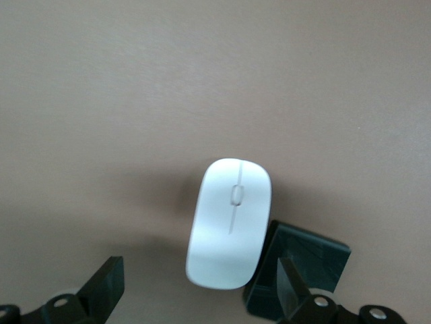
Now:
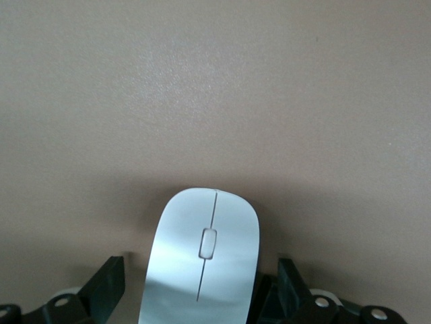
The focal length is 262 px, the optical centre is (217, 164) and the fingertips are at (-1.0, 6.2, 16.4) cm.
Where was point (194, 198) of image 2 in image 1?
[226, 164]
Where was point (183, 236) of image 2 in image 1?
[219, 191]
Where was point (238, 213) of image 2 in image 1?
[257, 176]
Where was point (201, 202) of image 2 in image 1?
[231, 166]
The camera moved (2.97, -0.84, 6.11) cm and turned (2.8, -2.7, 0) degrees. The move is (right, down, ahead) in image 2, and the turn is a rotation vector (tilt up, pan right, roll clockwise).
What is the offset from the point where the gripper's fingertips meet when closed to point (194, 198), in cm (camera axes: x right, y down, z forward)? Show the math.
Same point in image 1: (226, 164)
Lens distortion: small
Without the rotation = (226, 164) rotated by (-2.8, 2.7, 0) degrees = (238, 177)
Disparity in x = 238 − 194 = 44 px
Pixels from centre = 238 − 217 = 21 px
Depth = (focal length × move right − pixels from centre × move ahead) ÷ disparity = (262 × 2.97 − 21 × 6.11) ÷ 44 = (778.14 − 128.31) ÷ 44 = 649.83 ÷ 44 = 14.8 cm
Right of the camera = (x − centre x) × depth ÷ focal length = (194 − 217) × 14.8 ÷ 262 = -1.3 cm
Down from the camera = (y − centre y) × depth ÷ focal length = (198 − 164) × 14.8 ÷ 262 = 1.9 cm
From the fingertips = (right, down, depth) − fingertips = (-1.3, 1.9, 14.8) − (-1.0, 6.2, 16.4) = (-0.3, -4.3, -1.6) cm
Between the fingers? no
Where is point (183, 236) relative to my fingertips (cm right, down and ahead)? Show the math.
Same point in image 1: (219, 191)
Lens distortion: small
Without the rotation = (219, 191) rotated by (-2.8, 2.7, 0) degrees = (231, 204)
Disparity in x = 231 − 183 = 48 px
Pixels from centre = 231 − 217 = 14 px
Depth = (focal length × move right − pixels from centre × move ahead) ÷ disparity = (262 × 2.97 − 14 × 6.11) ÷ 48 = (778.14 − 85.54) ÷ 48 = 692.6 ÷ 48 = 14.4 cm
Right of the camera = (x − centre x) × depth ÷ focal length = (183 − 217) × 14.4 ÷ 262 = -1.9 cm
Down from the camera = (y − centre y) × depth ÷ focal length = (236 − 164) × 14.4 ÷ 262 = 4.0 cm
From the fingertips = (right, down, depth) − fingertips = (-1.9, 4.0, 14.4) − (-1.0, 6.2, 16.4) = (-0.9, -2.2, -2.0) cm
Between the fingers? no
